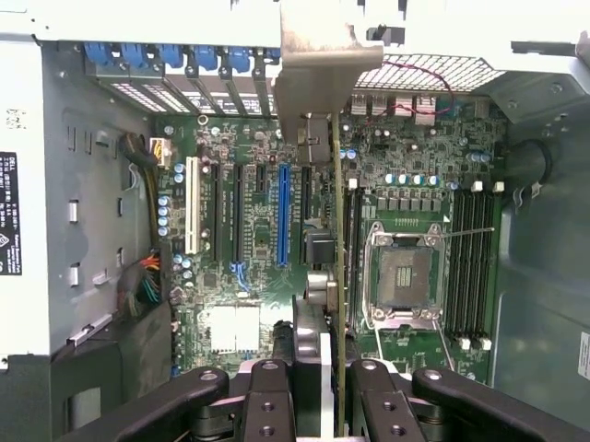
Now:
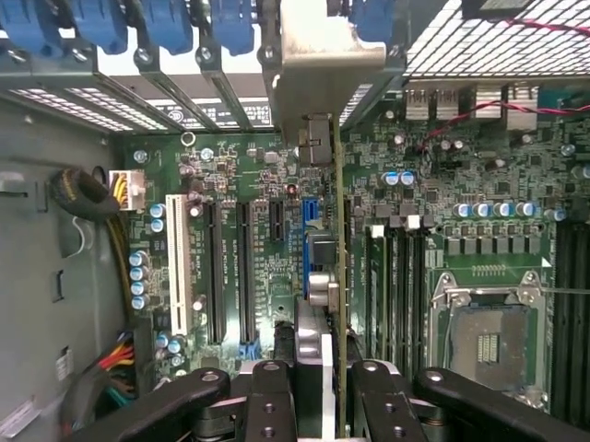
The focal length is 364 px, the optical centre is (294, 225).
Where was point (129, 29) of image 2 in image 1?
[184, 55]
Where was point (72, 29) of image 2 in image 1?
[152, 54]
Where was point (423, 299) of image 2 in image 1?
[360, 240]
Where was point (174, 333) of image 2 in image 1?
[187, 252]
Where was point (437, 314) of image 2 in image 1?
[369, 250]
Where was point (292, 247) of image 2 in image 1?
[271, 198]
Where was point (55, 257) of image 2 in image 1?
[118, 188]
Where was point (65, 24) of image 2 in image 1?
[150, 51]
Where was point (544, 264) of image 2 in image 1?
[445, 220]
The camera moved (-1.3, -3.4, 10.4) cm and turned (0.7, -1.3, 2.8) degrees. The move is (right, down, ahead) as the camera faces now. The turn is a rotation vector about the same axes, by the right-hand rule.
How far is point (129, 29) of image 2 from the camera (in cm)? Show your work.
In image 1: (184, 55)
Lens distortion: small
Without the rotation = (184, 55) rotated by (-0.7, 1.3, -2.8) degrees = (186, 67)
Shift in x = 186 - 129 = 57 px
Pixels from centre = 186 - 294 = -108 px
Depth = (focal length * move right - pixels from centre * move ahead) / shift = (364 * (-1.3) - (-108) * 10.4) / 57 = (-473.2 - (-1123.2)) / 57 = 650 / 57 = 11.4 cm
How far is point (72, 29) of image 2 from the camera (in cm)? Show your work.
In image 1: (152, 54)
Lens distortion: small
Without the rotation = (152, 54) rotated by (-0.7, 1.3, -2.8) degrees = (154, 68)
Shift in x = 154 - 72 = 82 px
Pixels from centre = 154 - 294 = -140 px
Depth = (focal length * move right - pixels from centre * move ahead) / shift = (364 * (-1.3) - (-140) * 10.4) / 82 = (-473.2 - (-1456)) / 82 = 982.8 / 82 = 12.0 cm
